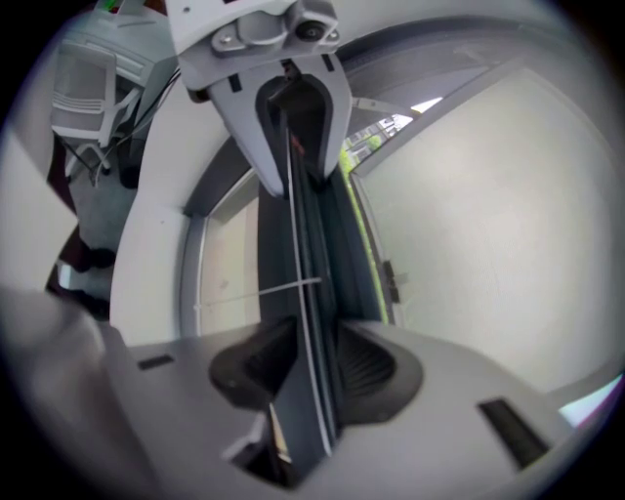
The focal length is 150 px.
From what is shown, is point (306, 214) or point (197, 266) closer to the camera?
point (306, 214)

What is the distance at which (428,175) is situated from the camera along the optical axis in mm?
320

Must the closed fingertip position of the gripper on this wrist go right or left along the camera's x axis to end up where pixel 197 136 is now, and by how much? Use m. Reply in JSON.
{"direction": "left", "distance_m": 0.361}

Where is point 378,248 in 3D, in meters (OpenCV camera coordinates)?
(0.176, 0.007, 0.393)

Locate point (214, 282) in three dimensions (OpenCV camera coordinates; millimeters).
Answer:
(-511, 185, 643)

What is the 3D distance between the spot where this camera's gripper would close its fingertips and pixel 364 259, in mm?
64

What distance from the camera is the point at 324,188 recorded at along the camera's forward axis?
14.5 centimetres

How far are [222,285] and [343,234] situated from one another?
786 millimetres

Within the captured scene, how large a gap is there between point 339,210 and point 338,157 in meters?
0.048

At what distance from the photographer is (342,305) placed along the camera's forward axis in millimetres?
115

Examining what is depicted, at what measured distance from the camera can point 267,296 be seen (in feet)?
0.502

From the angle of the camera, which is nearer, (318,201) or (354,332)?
(354,332)

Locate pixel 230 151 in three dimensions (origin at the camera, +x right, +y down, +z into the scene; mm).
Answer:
(-271, -301, 383)

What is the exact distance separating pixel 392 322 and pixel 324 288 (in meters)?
0.320

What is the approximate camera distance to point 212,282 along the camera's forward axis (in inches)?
24.90

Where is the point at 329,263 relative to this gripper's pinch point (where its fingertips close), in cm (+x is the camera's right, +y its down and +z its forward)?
(1.9, -3.8, 2.0)

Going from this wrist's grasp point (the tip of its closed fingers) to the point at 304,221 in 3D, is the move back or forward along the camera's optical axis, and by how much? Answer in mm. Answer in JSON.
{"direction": "forward", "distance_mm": 29}

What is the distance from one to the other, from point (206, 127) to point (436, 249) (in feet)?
2.352

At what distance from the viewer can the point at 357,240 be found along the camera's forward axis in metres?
0.121

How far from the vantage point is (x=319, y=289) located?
119 mm

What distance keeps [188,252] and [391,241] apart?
2.700 ft

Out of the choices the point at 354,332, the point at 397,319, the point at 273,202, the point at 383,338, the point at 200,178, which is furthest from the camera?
the point at 200,178

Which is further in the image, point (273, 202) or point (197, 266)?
point (197, 266)

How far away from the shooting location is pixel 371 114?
1.093 feet

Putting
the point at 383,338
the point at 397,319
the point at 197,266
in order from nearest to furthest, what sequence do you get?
the point at 383,338, the point at 397,319, the point at 197,266

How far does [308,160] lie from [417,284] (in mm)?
371

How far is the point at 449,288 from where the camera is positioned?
260mm
